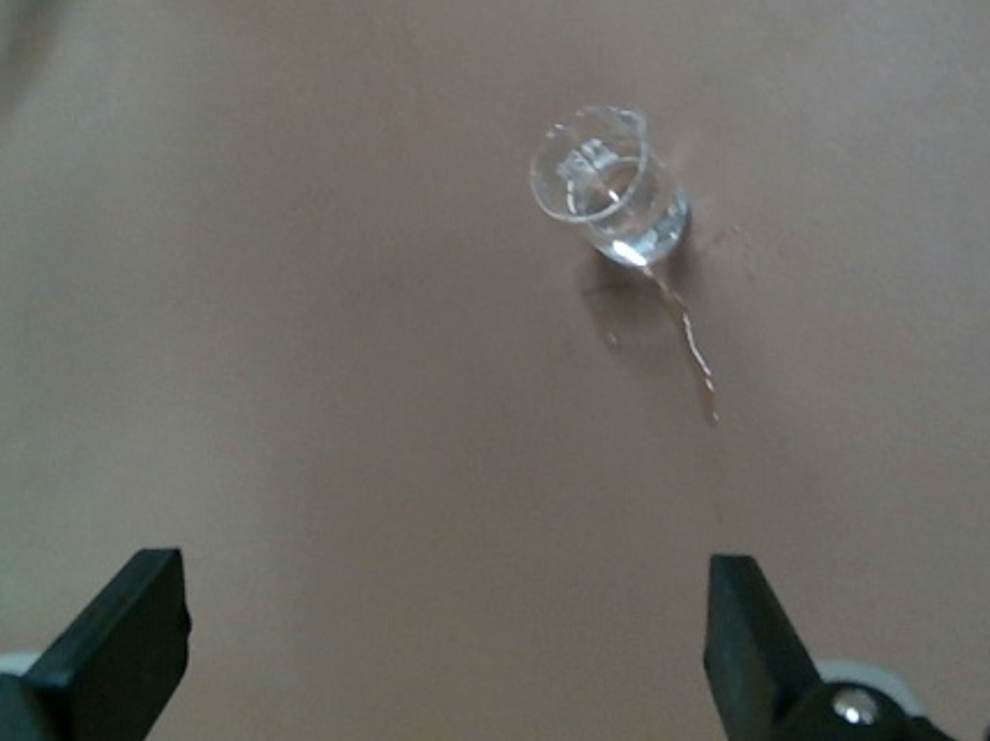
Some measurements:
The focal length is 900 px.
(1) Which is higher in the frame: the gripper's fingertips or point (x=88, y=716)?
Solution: The gripper's fingertips.
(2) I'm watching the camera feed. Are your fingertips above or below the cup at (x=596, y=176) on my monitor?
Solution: Below.
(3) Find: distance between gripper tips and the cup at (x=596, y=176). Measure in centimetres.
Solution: 24.4 centimetres.
